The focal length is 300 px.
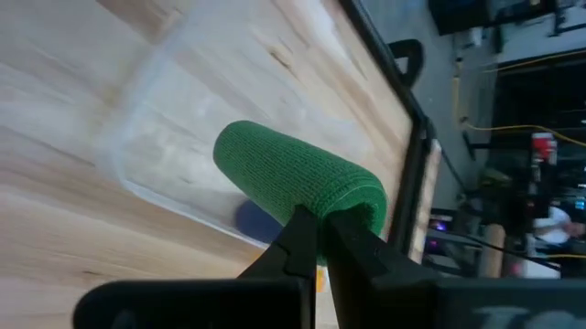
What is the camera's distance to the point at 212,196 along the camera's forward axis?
273mm

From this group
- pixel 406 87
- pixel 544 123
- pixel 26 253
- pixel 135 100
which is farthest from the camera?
pixel 544 123

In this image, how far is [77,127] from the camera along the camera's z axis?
19.5 centimetres

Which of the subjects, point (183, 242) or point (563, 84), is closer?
point (183, 242)

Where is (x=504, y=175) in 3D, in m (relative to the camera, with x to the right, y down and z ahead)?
(3.010, 0.107, 4.206)

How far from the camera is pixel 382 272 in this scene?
60mm

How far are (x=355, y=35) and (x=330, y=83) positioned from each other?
4.17 inches

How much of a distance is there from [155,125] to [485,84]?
5.689 m

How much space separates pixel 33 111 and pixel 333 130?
319mm

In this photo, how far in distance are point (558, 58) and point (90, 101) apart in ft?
18.422

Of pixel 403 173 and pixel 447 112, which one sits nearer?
pixel 403 173

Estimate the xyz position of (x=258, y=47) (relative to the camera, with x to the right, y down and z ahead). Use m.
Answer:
(-0.038, -0.126, 0.308)

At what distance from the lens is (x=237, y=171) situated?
157mm

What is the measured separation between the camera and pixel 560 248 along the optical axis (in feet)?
11.159

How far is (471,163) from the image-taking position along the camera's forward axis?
4458mm

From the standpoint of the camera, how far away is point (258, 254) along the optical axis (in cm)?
31.7

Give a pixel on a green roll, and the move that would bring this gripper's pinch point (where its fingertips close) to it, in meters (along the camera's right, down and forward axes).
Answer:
(298, 183), offset (-0.009, -0.013, 0.007)

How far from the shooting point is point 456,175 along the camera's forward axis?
154.49 inches
